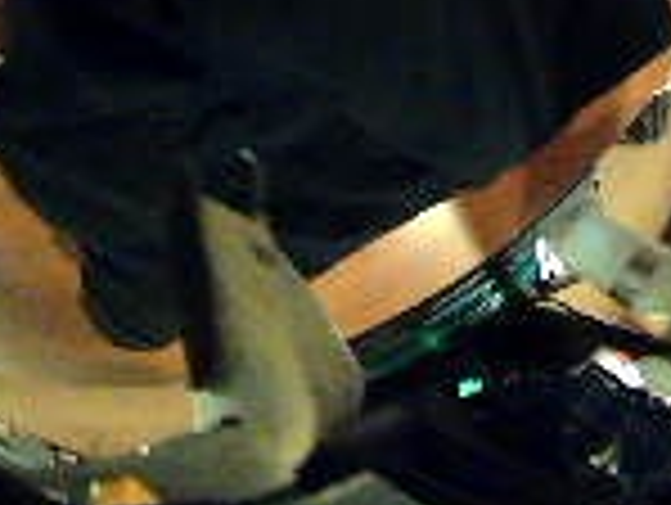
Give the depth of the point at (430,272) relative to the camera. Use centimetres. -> 34.6 centimetres
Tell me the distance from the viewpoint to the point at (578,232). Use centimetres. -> 48.5 centimetres
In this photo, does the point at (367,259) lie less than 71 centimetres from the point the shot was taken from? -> yes
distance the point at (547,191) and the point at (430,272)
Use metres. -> 0.139 metres
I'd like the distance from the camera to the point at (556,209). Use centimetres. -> 47.3 centimetres
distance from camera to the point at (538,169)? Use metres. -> 0.309 metres
